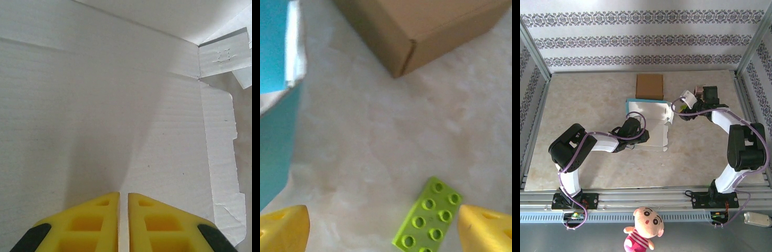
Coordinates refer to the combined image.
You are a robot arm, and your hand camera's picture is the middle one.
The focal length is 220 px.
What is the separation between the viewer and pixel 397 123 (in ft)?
0.695

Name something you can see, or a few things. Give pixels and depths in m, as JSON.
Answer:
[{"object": "lime green brick", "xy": [428, 227], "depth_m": 0.171}]

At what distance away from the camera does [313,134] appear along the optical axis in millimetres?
192

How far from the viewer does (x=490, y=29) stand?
0.283 metres

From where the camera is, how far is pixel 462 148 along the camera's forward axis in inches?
8.49

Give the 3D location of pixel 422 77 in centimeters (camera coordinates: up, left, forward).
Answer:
(5.1, -3.8, 23.8)

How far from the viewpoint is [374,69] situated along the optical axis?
0.230 m

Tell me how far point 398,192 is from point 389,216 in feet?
0.069

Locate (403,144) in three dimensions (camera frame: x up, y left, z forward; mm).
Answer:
(-17, -15, 205)

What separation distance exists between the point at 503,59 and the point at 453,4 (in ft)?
0.343

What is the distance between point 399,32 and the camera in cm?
19.4

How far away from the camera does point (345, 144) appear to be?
19.4 cm

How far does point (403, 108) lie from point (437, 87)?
0.048 metres

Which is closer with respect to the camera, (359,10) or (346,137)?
(346,137)

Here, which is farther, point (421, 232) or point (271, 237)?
point (421, 232)

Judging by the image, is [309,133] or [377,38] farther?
[377,38]

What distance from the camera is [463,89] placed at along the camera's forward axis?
0.243 metres

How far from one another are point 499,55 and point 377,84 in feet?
0.533
